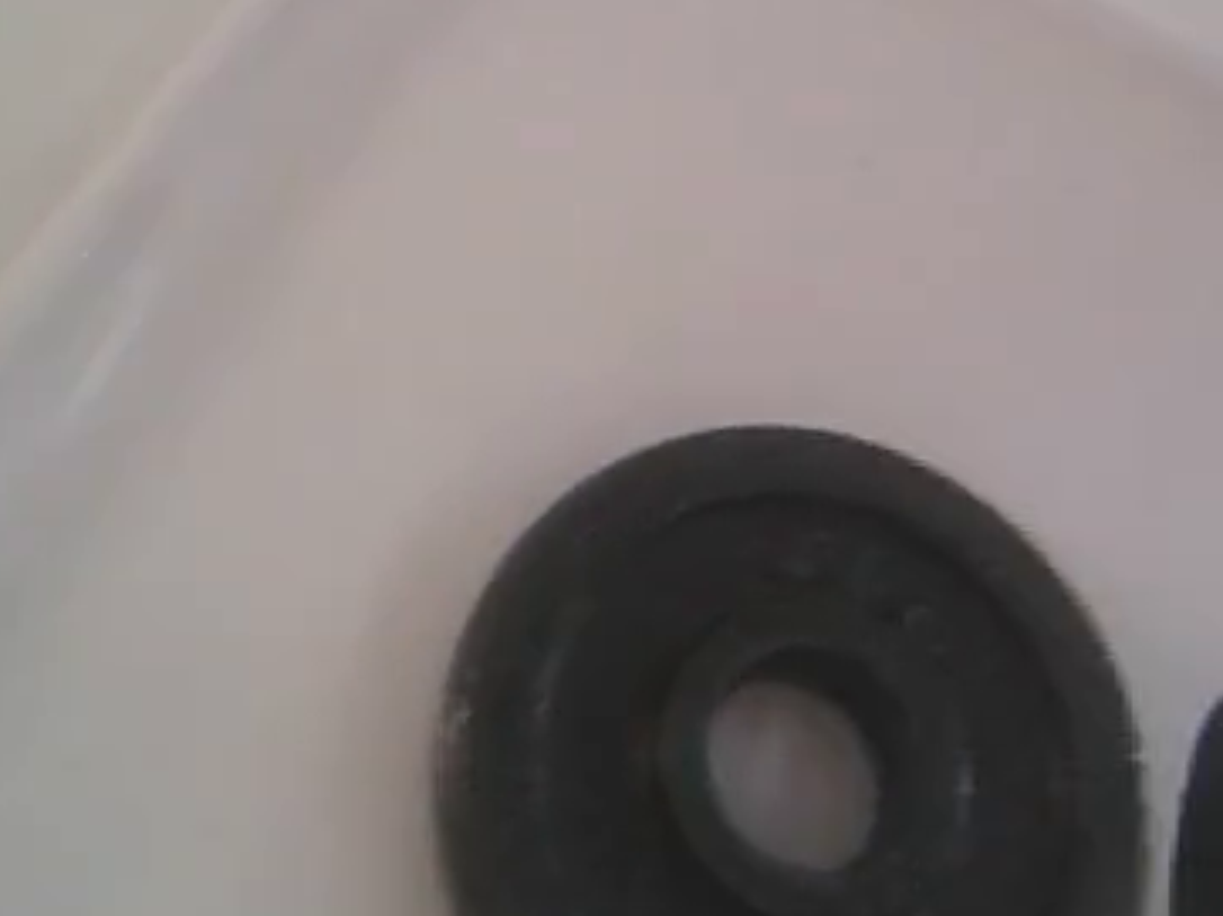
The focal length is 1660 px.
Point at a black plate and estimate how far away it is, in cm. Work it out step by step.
Pixel: (981, 812)
Endpoints: (441, 770), (1140, 843)
Size in the image = sqrt((1140 - 441)^2 + (843 - 770)^2) = 703 px
Physical size: about 8.9 cm
Distance = focal length * physical size / size in the image = 1660 * 8.9 / 703 = 21.0 cm
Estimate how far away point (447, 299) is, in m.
0.25
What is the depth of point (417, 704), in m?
0.22
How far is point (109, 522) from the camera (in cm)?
22.7
